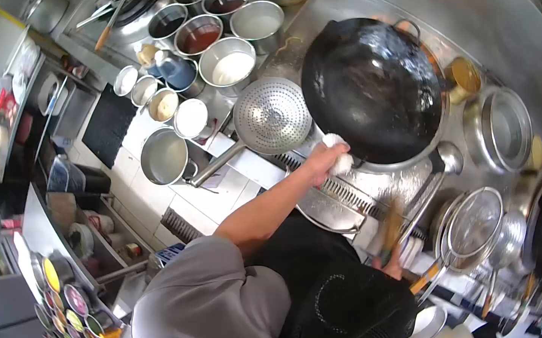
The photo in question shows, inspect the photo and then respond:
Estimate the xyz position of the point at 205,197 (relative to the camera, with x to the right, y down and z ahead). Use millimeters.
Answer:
(-462, 203, 1586)

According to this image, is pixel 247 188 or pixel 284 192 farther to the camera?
pixel 247 188

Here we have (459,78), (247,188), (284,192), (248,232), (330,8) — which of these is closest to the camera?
(248,232)

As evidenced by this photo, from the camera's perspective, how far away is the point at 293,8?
0.717 m

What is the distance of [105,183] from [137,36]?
51.39 inches

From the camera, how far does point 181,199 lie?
1625 millimetres

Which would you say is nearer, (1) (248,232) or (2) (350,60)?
(1) (248,232)

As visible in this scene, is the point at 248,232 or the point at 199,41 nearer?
the point at 248,232

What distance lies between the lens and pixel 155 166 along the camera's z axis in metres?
0.990

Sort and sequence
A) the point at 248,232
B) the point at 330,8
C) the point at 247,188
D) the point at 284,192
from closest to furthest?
1. the point at 248,232
2. the point at 284,192
3. the point at 330,8
4. the point at 247,188

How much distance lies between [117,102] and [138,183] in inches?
30.92

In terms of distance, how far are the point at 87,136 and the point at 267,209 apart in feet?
7.256

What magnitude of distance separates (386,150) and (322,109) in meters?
0.227

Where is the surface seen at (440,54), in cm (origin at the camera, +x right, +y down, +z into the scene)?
(73.2, -46.9, 70.1)

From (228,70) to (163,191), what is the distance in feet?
4.095

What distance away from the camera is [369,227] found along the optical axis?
2.075 ft

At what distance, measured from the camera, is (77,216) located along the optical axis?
1.051 meters

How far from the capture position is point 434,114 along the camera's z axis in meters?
0.572

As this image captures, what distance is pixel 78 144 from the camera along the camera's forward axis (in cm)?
177.6

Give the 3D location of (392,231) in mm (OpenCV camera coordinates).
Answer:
(356, 193, 603)

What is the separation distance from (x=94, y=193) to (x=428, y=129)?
82.01 inches

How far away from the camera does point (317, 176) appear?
496 mm

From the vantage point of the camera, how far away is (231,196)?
155.9cm
